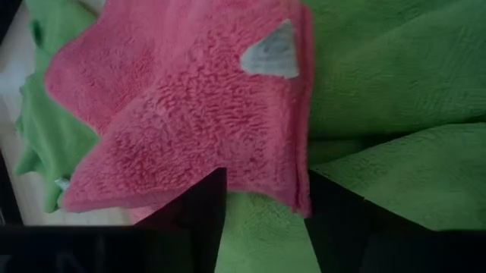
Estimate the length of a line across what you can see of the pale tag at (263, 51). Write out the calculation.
Real size ~ 2.2 cm
Endpoints: (242, 54), (295, 48)
Size in pixels = sqrt((295 - 242)**2 + (54 - 48)**2) = 53 px
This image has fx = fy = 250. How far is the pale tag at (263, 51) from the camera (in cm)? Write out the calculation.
Depth = focal length * real size / size in pixels = 250 * 2.2 / 53 = 10.4 cm
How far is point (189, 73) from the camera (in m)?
0.117
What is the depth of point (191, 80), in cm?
11.7
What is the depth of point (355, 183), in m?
0.111
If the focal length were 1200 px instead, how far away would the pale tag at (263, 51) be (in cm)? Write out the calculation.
Depth = focal length * real size / size in pixels = 1200 * 2.2 / 53 = 49.8 cm
